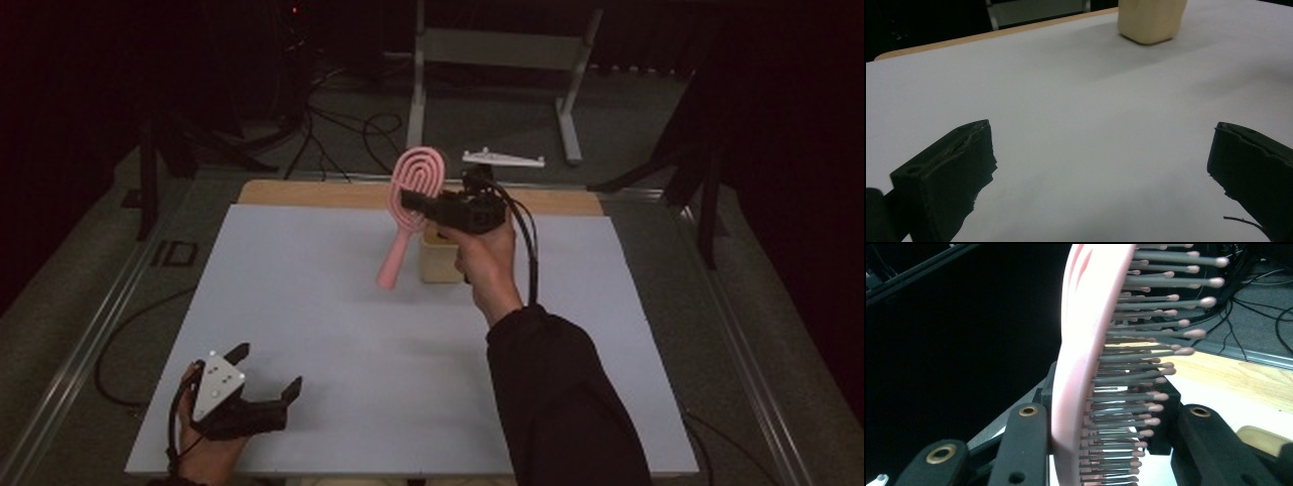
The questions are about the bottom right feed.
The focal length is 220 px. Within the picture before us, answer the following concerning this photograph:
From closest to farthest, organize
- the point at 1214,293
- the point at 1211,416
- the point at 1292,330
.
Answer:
1. the point at 1211,416
2. the point at 1292,330
3. the point at 1214,293

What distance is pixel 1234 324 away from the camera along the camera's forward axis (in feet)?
4.32

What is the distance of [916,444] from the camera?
0.95m

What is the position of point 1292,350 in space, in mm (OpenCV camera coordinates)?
(1002, -67, 1023)

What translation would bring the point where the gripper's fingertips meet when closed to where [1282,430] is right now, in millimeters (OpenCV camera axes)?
(247, 77, 162)

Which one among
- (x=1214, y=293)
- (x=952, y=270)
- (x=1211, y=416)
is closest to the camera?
(x=1211, y=416)

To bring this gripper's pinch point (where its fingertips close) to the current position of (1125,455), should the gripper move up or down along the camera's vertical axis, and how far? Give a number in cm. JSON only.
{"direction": "down", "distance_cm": 2.6}

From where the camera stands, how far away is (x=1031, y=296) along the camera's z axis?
3.689ft

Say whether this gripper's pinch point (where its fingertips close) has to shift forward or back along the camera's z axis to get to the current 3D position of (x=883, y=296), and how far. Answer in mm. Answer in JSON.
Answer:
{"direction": "forward", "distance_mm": 641}

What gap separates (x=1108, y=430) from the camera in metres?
0.08

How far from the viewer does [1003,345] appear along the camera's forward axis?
1.10 m

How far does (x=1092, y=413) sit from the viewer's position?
0.227 ft

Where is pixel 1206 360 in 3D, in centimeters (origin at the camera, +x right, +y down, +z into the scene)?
(25.1, -0.8, 42.8)

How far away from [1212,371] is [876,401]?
109.7 cm

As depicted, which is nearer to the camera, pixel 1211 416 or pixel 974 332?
pixel 1211 416

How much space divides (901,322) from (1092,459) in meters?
1.00

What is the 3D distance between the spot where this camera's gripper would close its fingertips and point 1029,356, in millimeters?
1137

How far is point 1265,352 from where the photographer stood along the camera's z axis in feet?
3.53

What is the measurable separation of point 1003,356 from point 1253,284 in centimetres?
171.8

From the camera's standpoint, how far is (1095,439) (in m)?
0.07

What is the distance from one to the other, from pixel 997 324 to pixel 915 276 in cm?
35.4

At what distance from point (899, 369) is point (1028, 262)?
717mm

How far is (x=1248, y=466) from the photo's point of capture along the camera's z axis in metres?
0.05

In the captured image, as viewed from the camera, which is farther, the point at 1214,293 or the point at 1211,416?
the point at 1214,293

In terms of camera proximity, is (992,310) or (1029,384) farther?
(1029,384)

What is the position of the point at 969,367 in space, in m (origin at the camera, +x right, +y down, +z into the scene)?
(-0.511, 0.013, 1.015)

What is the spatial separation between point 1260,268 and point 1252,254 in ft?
0.53
